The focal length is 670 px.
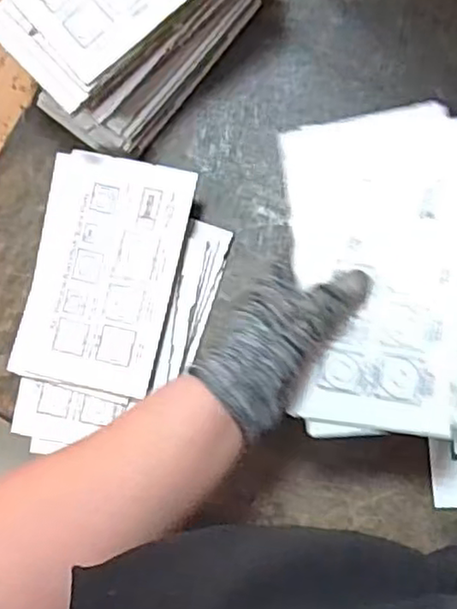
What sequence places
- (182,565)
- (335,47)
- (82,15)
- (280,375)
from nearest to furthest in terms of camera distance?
(182,565), (280,375), (82,15), (335,47)

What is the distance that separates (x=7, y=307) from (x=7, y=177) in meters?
0.104

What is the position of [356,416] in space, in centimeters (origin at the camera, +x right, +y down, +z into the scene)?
(7.6, 6.7, 39.3)

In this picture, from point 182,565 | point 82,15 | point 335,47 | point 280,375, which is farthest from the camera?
point 335,47

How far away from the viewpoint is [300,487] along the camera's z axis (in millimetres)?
471

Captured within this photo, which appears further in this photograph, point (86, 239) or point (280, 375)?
point (86, 239)

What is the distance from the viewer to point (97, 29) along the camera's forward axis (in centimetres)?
46.4

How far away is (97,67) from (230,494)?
0.987 feet

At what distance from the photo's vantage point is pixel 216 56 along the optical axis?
1.767 ft

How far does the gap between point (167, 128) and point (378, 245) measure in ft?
0.711

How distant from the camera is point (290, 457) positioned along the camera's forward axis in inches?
18.74

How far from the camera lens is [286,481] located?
0.473 meters

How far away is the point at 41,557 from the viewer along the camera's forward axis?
0.304 meters

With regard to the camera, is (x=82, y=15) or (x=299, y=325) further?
(x=82, y=15)

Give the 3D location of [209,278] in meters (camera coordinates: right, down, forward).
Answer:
(-0.014, -0.018, 0.506)

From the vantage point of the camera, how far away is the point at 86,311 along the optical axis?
1.617 ft

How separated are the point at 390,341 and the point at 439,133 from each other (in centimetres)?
12.3

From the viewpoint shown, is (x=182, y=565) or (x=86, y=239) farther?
(x=86, y=239)

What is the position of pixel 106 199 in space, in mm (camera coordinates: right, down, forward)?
(-89, -74, 506)

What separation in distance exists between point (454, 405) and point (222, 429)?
13.8cm

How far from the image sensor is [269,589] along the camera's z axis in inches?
8.93

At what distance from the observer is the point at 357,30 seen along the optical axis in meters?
0.533

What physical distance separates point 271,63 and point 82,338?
253 millimetres
